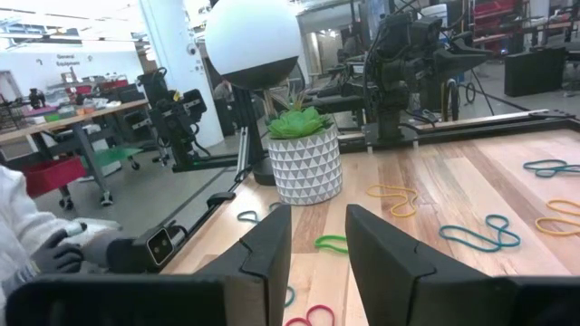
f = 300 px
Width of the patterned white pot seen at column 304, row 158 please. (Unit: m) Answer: Around 0.123 m, I'd say.
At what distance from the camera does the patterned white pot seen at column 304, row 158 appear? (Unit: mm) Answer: The depth is 506 mm.
